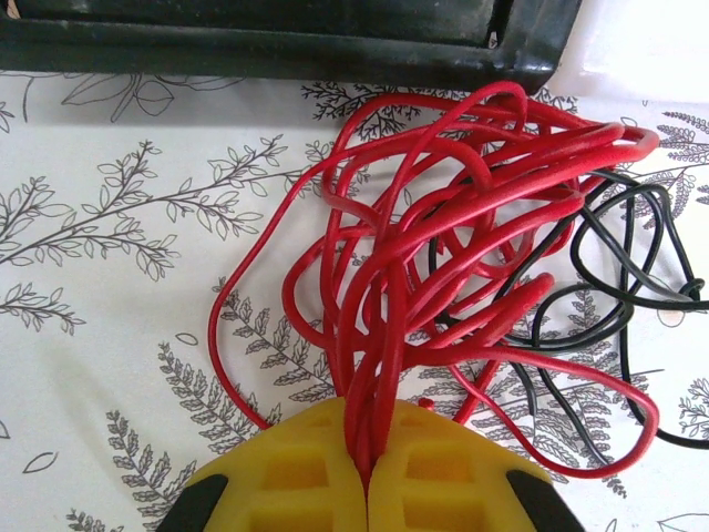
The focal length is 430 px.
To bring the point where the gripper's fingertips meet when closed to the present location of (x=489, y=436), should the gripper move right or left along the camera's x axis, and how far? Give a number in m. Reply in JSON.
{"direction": "right", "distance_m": 0.031}

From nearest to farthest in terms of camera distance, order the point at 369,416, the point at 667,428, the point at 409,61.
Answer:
the point at 369,416 → the point at 409,61 → the point at 667,428

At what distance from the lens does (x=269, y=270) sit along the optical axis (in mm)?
107

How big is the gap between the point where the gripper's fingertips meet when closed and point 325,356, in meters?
0.02

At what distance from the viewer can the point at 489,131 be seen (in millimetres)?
100

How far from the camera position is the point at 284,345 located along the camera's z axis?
4.09 inches

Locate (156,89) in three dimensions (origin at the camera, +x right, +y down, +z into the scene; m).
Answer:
(-0.052, -0.046, 0.111)

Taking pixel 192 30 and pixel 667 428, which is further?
pixel 667 428

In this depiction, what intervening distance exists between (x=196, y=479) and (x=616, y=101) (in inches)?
5.83

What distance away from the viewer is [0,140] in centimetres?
10.3

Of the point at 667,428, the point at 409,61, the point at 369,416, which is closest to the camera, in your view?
the point at 369,416

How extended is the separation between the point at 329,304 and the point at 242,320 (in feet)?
0.07

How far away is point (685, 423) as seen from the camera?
115mm

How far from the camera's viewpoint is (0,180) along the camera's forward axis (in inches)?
4.00

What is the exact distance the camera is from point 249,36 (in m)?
0.09

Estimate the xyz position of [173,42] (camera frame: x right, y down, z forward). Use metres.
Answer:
(-0.037, -0.045, 0.085)

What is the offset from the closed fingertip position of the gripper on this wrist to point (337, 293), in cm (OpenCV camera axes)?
(-0.7, -2.8, 1.2)

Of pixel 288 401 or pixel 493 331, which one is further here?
pixel 288 401

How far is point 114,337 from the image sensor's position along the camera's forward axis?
0.10 metres

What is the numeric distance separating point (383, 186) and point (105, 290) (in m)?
0.07

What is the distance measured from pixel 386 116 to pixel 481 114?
29 mm

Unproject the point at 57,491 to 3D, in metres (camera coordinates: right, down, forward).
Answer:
(-0.065, 0.048, 0.092)

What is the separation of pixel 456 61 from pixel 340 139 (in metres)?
0.04

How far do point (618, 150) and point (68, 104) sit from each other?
124mm

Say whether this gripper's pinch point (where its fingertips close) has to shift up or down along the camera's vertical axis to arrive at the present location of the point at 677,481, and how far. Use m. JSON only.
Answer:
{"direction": "down", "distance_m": 0.022}

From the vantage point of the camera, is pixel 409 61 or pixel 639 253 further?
pixel 639 253

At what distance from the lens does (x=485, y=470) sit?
0.06m
